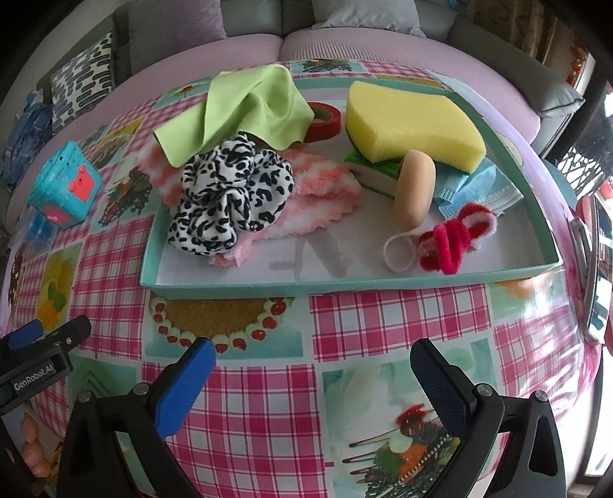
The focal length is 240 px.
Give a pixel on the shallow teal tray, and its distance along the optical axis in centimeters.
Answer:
(245, 285), 11.0 centimeters

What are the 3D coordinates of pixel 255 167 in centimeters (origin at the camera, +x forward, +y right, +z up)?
(12.8, -3.3, 6.1)

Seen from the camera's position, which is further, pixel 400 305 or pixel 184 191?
pixel 400 305

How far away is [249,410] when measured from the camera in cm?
11.6

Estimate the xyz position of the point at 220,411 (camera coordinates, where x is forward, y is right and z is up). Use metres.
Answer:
(0.115, -0.054, -0.084)

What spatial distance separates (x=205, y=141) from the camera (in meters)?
0.11

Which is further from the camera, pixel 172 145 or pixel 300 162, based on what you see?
pixel 300 162

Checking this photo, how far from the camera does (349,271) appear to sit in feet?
0.46

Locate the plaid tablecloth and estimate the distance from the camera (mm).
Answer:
(364, 318), 133 mm

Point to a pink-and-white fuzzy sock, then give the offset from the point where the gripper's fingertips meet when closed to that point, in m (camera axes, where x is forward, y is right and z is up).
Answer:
[318, 192], offset (0.015, 0.004, 0.086)

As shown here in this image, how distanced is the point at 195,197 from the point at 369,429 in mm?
158

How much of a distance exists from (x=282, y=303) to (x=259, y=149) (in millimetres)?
97

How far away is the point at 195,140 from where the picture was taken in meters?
0.11

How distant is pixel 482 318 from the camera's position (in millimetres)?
127

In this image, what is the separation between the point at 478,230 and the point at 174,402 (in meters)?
0.17

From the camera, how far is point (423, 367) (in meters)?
0.09

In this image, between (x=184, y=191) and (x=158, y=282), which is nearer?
(x=184, y=191)

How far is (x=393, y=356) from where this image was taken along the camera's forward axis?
0.409 ft

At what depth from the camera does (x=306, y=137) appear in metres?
0.18

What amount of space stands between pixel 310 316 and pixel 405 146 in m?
0.12

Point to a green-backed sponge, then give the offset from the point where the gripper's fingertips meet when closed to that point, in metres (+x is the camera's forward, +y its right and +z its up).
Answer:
[412,124], offset (-0.015, 0.061, 0.126)
